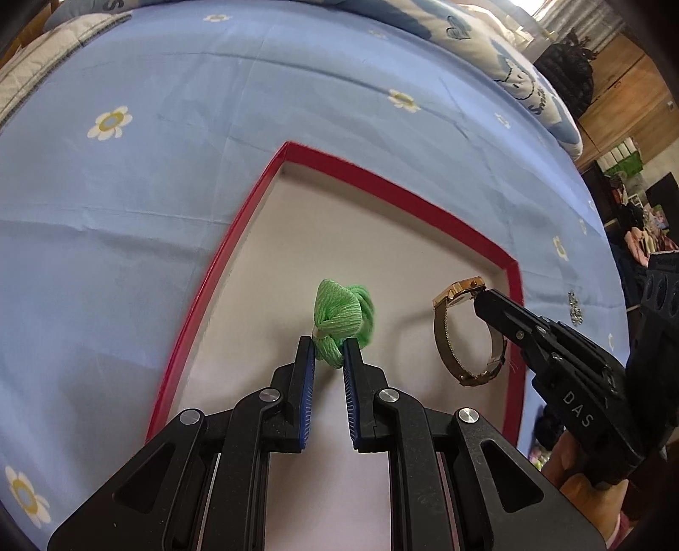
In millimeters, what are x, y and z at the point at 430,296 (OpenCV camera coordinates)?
(71, 12, 170)

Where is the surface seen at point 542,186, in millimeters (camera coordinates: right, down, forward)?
(404, -174, 343)

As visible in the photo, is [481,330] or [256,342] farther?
[481,330]

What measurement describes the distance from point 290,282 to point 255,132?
12.4 cm

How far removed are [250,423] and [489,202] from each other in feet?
0.953

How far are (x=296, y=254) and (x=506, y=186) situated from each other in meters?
0.297

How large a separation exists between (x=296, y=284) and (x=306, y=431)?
0.085 metres

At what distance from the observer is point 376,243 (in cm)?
17.1

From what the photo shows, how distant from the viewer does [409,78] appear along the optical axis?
0.293 meters

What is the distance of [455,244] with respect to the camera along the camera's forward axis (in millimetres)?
189

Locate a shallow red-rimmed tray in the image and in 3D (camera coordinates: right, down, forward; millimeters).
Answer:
(251, 203), at (-40, -39, 129)

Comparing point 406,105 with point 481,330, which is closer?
point 481,330

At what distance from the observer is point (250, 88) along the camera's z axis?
0.620ft

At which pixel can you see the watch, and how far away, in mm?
(462,334), 168 mm

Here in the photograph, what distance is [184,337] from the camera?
0.306 ft

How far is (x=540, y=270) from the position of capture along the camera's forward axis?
24.0 centimetres

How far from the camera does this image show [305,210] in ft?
0.536

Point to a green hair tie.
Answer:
[343,313]

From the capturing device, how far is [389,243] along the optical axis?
17.4 cm

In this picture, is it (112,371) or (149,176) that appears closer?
(112,371)
